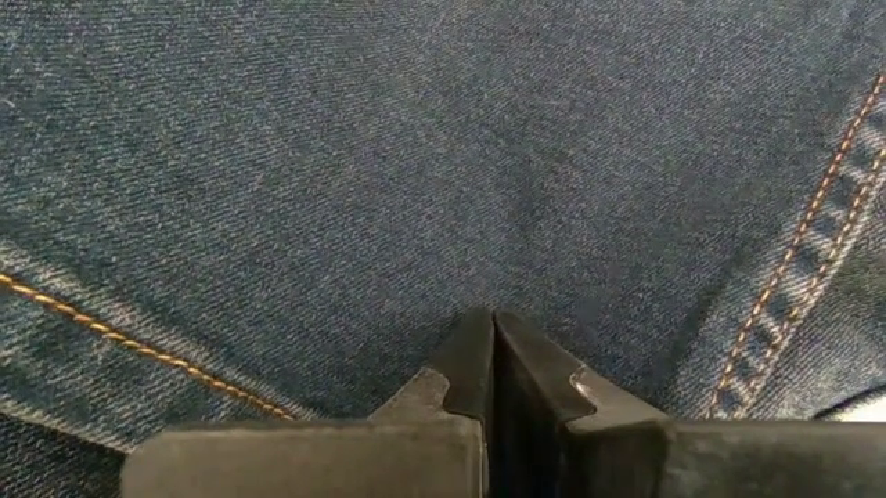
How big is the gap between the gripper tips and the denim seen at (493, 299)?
The gap is 0.9 cm.
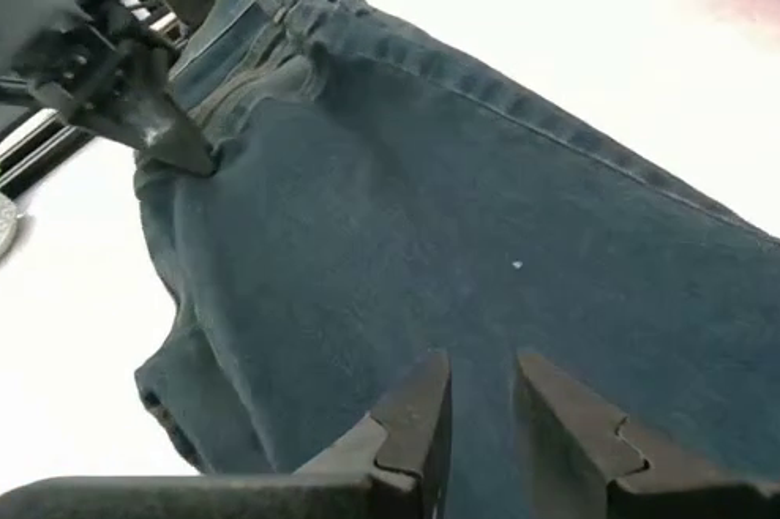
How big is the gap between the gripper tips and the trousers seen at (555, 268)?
The gap is 13.8 cm.
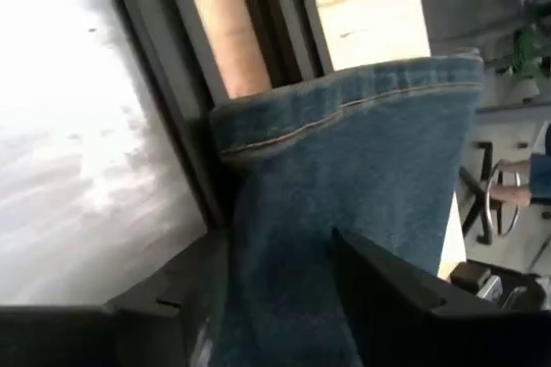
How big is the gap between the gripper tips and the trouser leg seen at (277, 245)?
The gap is 0.2 cm.
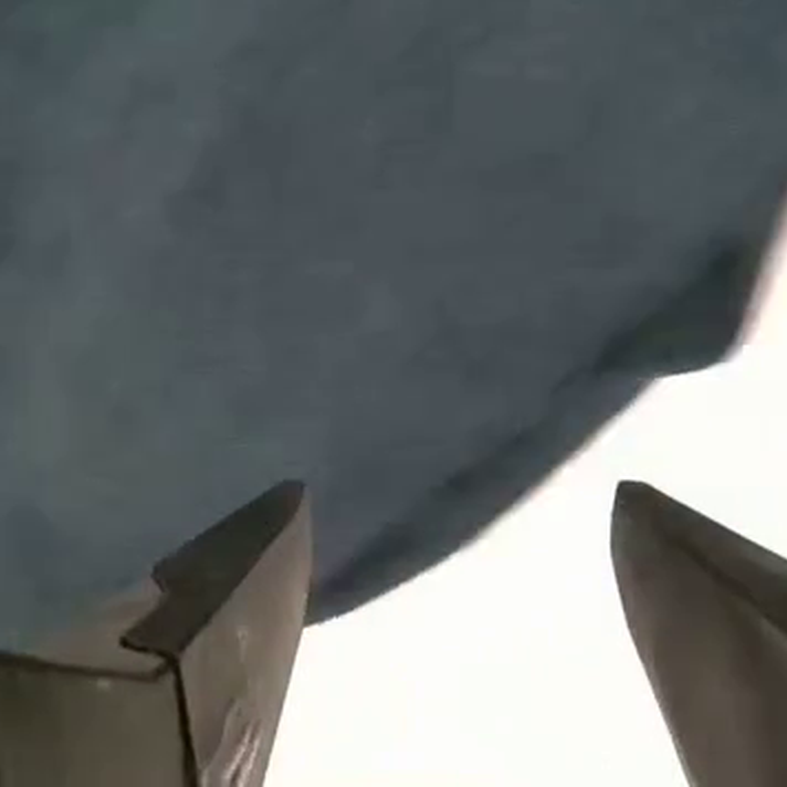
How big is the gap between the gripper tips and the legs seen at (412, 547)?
The gap is 8.3 cm.
